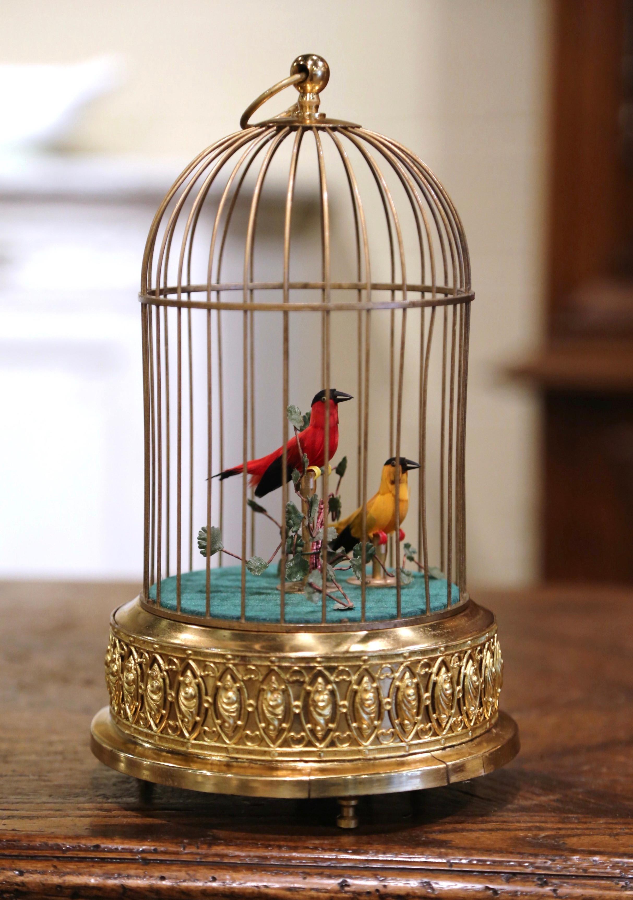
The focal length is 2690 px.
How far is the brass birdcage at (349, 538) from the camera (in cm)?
92.8
